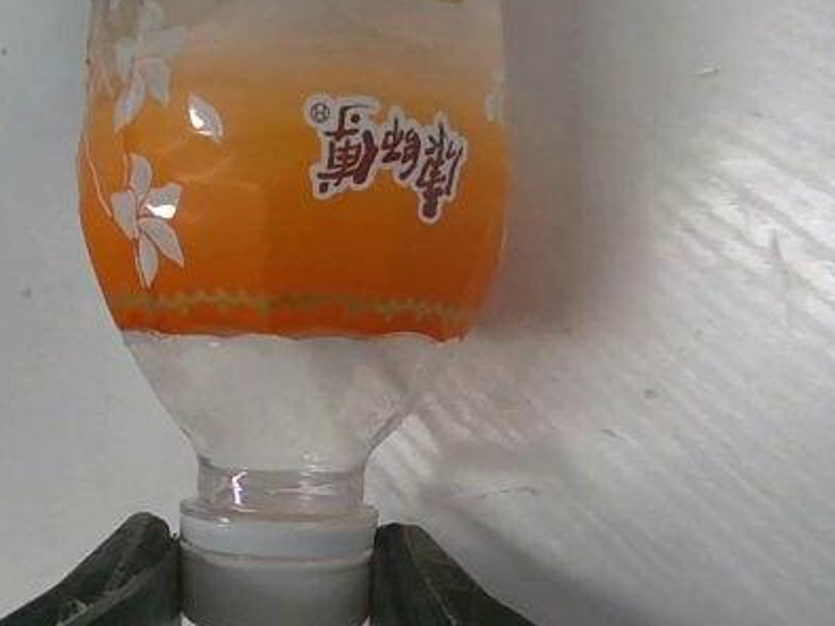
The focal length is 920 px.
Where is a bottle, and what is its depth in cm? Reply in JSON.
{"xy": [294, 138], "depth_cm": 10.8}
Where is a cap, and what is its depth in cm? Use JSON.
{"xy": [275, 572], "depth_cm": 12.6}
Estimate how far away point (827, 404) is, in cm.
12.8
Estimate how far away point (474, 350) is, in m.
0.163
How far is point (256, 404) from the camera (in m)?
0.122
